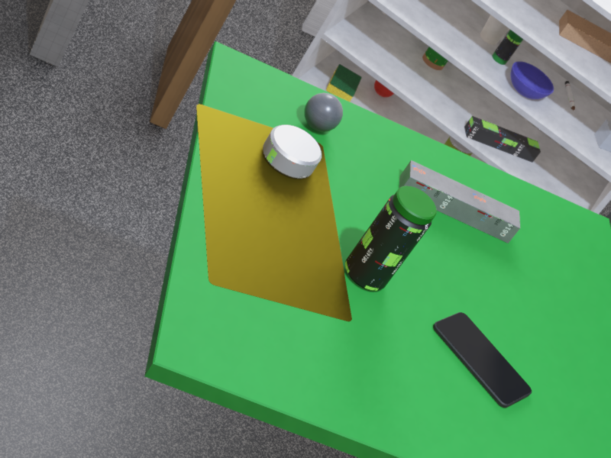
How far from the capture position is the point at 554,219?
2.316 m

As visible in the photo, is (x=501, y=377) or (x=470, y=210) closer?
(x=501, y=377)

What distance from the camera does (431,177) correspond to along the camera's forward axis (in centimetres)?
215.8

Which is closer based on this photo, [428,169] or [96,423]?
[428,169]

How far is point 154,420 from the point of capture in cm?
284.6

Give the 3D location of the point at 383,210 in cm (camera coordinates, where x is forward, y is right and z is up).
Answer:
(188.7, 10.6, 2.6)

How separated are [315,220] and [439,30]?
1611mm

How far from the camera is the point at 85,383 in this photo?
2829 mm

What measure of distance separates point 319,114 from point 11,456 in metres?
0.972

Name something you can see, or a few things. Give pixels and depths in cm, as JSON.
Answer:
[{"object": "box", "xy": [463, 202], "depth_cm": 215.3}, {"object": "phone", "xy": [482, 359], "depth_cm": 194.2}]

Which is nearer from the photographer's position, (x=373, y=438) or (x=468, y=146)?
(x=373, y=438)

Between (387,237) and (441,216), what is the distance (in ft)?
0.994

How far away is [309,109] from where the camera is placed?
213.5 cm

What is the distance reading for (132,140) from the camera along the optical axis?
3.459m

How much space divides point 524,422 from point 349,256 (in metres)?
0.334

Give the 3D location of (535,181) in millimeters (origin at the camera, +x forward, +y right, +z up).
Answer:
(3534, 588, 122)

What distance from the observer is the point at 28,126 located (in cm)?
331.2

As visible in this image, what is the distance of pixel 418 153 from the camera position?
2261 millimetres
